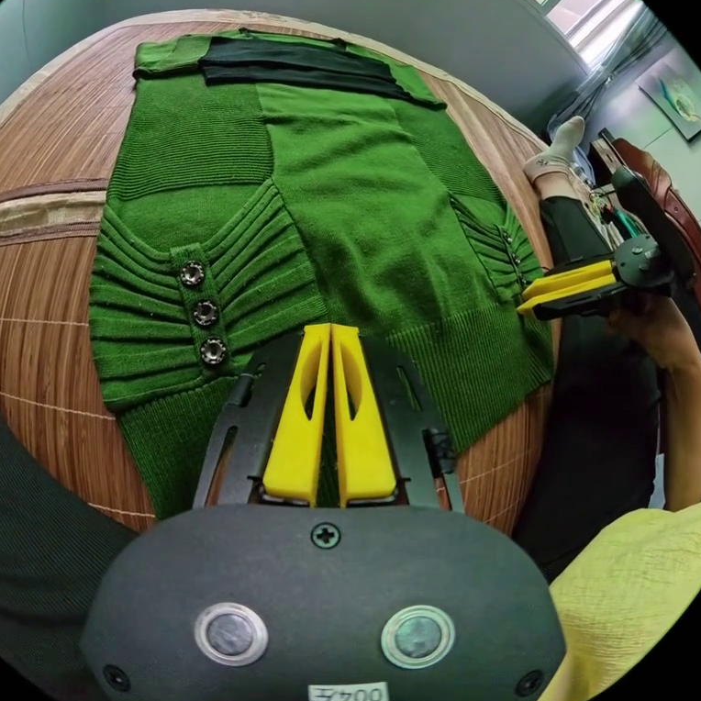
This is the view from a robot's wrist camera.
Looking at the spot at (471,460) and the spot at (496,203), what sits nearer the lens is the spot at (471,460).
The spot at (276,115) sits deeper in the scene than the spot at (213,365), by 6.3 centimeters.
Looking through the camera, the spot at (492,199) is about 33.9 centimeters away.
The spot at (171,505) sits 12.7 centimeters from the camera.
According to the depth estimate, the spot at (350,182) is 22.5 centimeters from the camera.
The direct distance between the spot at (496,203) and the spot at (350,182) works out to 27.7 centimeters.
